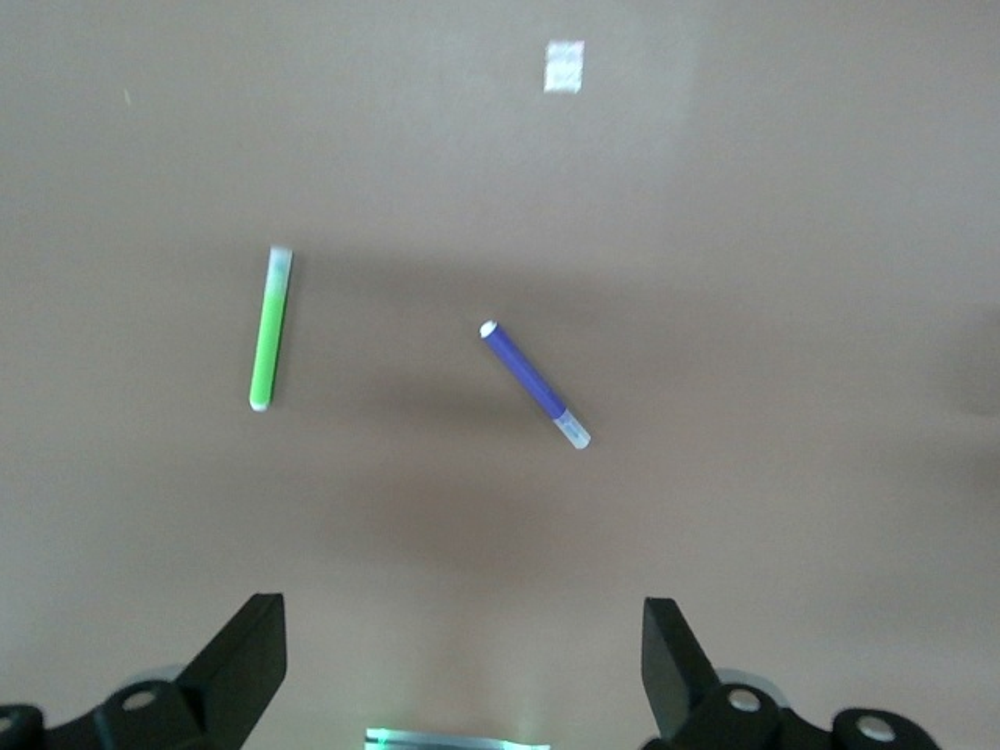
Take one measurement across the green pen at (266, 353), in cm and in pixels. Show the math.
Actual size ≈ 13.5 cm
Endpoints: (258, 411), (282, 247)
Size in pixels = √((282 − 258)² + (411 − 247)²) = 166 px
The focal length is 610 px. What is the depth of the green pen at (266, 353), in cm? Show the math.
Distance from the camera = focal length × actual size ÷ size in pixels = 610 × 13.5 ÷ 166 = 49.6 cm
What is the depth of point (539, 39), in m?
0.41
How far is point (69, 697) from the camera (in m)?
0.61
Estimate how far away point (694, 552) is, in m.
0.55
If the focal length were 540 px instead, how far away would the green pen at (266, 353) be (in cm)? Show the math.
Distance from the camera = focal length × actual size ÷ size in pixels = 540 × 13.5 ÷ 166 = 43.9 cm
